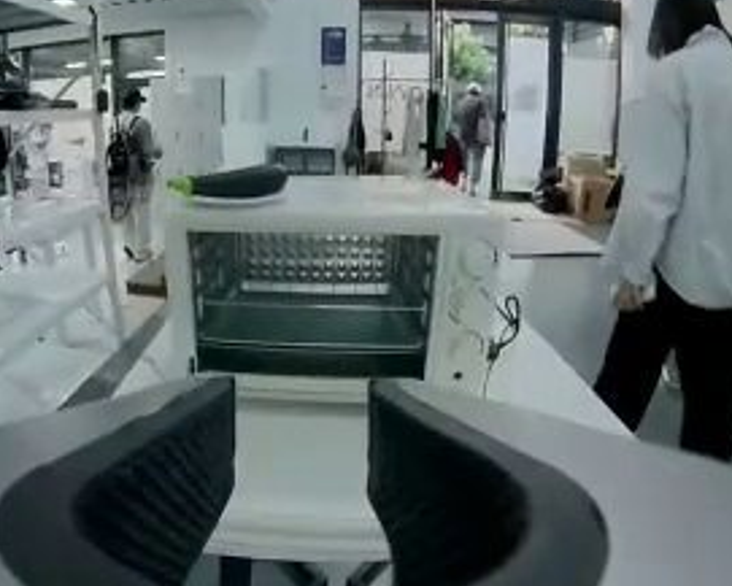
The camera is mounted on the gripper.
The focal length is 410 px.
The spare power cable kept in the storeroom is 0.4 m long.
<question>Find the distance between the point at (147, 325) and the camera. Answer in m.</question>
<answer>~2.11 m.</answer>
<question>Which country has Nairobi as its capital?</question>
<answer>Kenya</answer>
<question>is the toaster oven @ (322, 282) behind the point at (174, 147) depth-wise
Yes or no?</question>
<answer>No.</answer>
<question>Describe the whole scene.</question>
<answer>A white toaster oven sits on a light table in front of a gripper, with an eggplant on a plate on top of it. A person in a light shirt and dark trousers is at the right, and two more people are farther back. Behind them are glass doors, hanging clothes and cardboard boxes, with white shelving on the left.</answer>
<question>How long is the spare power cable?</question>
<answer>The spare power cable is 0.4 m long.</answer>
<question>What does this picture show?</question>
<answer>A gripper's two dark, ridged fingers point at a white toaster oven on a table in a bright indoor room.</answer>
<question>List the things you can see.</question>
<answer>Toaster oven, eggplant, plate, gripper fingers, table, cord, people, shelves, clothes, boxes, glass doors</answer>
